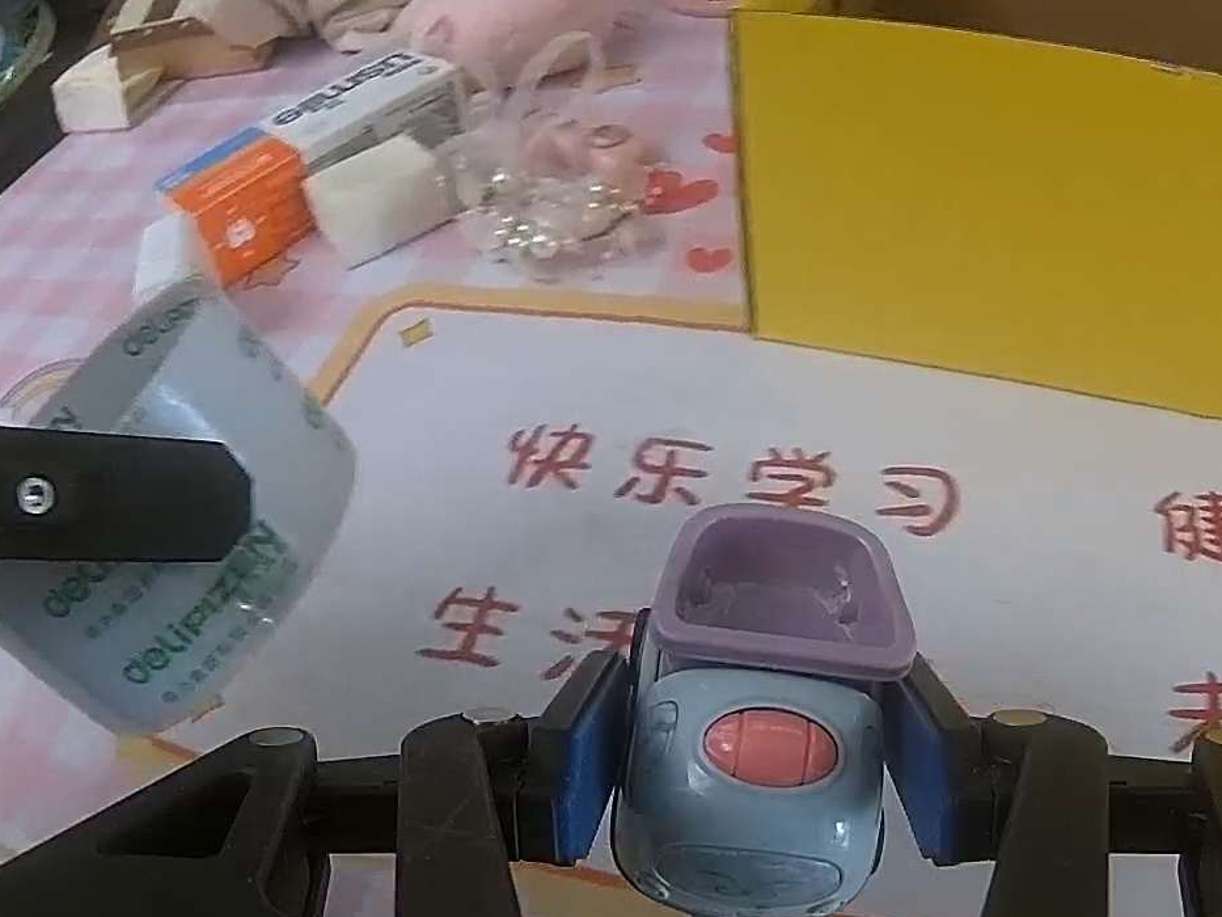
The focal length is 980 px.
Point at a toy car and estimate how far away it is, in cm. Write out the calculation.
Pixel: (749, 739)
Edge pixels: (635, 693), (880, 737)
Apparent span = sqrt((880 - 635)**2 + (737 - 693)**2) = 249 px
Real span ~ 3.1 cm
Distance = focal length * real span / apparent span = 980 * 3.1 / 249 = 12.2 cm
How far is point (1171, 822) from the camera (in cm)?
8.0
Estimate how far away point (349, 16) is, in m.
0.534
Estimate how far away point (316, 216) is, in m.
0.370
